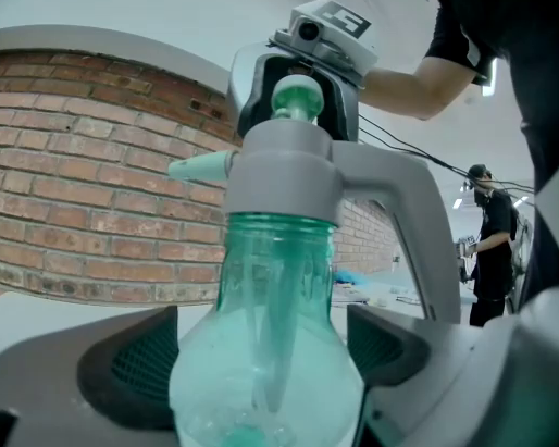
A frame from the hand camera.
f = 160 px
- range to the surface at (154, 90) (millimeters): 337
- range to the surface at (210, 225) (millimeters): 464
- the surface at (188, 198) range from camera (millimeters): 422
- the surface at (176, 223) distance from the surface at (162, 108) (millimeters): 354
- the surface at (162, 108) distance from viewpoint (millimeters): 360
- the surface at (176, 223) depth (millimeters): 397
